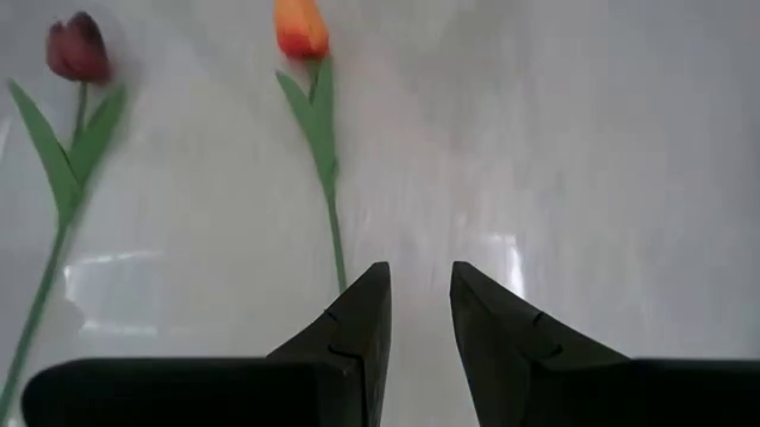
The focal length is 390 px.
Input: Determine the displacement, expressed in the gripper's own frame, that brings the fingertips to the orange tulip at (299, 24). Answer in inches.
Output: 2.7 inches left / 3.4 inches up / 7.8 inches forward.
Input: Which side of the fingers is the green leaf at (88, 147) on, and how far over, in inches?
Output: 9.3 inches left.
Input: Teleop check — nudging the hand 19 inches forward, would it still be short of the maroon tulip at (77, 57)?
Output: No.
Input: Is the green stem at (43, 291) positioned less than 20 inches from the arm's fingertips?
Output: Yes.
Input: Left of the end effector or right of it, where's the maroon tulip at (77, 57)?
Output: Left.
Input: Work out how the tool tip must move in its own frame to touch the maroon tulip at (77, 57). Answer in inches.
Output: 9.4 inches left / 2.6 inches up / 8.3 inches forward.
